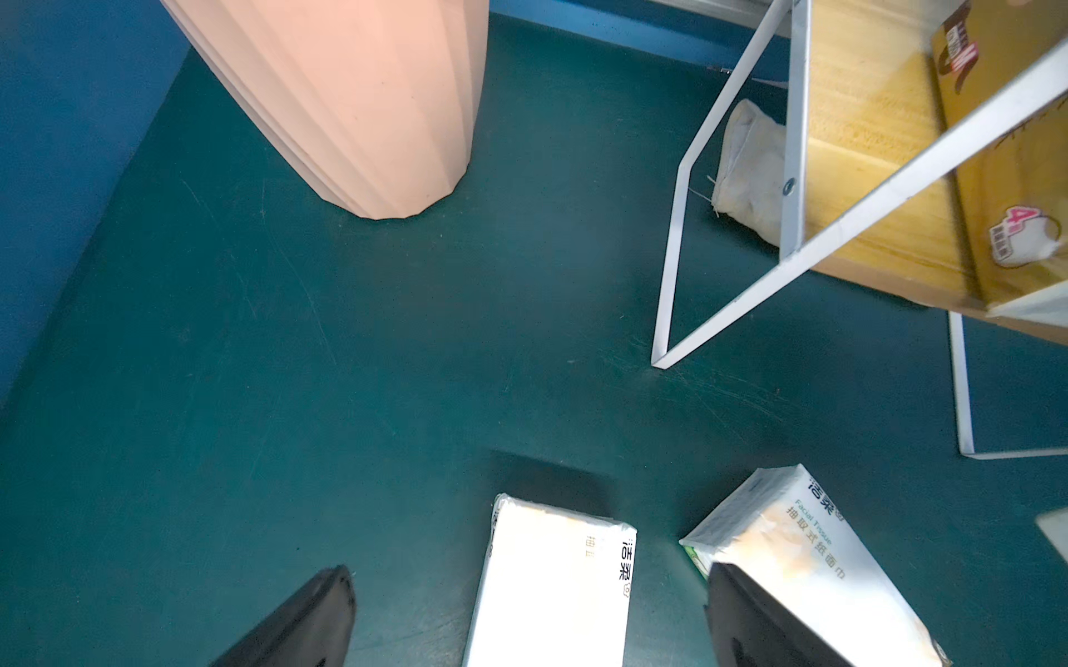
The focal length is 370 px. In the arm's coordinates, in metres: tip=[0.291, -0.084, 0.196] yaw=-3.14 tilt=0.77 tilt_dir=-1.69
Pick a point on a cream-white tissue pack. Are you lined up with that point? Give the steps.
Cream-white tissue pack: at (558, 571)
Going straight down, the gripper lands at: (502, 507)
Offset right in the picture ≈ 0.033 m
Offset up in the picture ≈ -0.033 m
Picture right, in the arm's axes = (cos(yaw), sin(yaw)) = (cos(-3.14), sin(-3.14)) = (-1.000, -0.002)
Picture up, in the arm's axes = (-sin(yaw), cos(yaw)) = (0.002, -1.000)
Move = offset right × picture right + offset up × picture up = 0.033 × (-1.000, -0.002) + (-0.033) × (0.002, -1.000) = (-0.033, 0.033) m
Target = tip + move = (0.291, -0.084) + (-0.033, 0.033) = (0.258, -0.051) m
Distance to move = √((-0.033)² + 0.033²) = 0.047 m
Lined up (within 0.02 m)? 0.047 ≥ 0.02, so no
